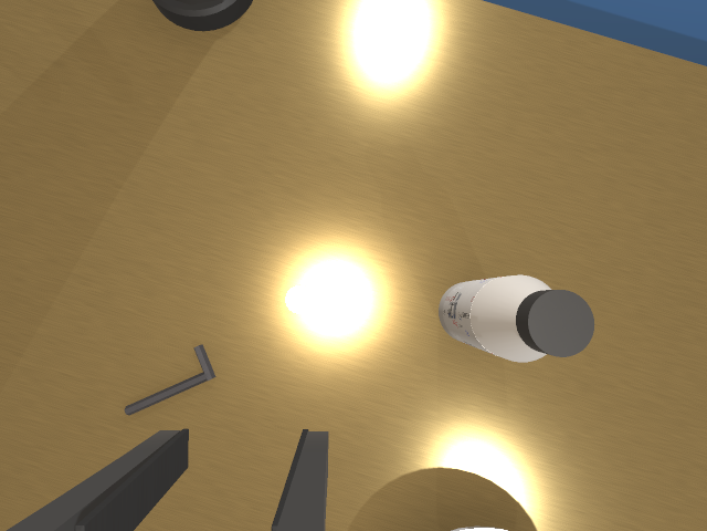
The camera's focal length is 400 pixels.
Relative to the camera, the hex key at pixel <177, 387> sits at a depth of 0.297 metres.
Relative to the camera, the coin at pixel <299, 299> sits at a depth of 0.308 metres.
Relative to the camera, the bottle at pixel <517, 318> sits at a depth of 0.188 metres.
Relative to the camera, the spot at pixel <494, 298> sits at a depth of 0.211 metres.
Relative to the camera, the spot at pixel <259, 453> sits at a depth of 0.301 metres.
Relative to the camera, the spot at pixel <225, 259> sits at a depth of 0.312 metres.
